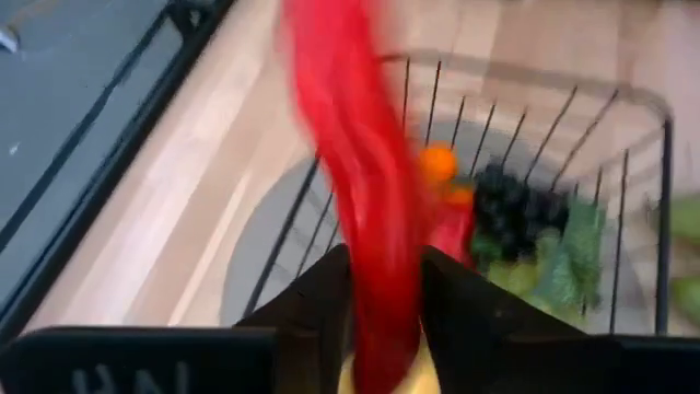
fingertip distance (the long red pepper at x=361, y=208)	0.022 m
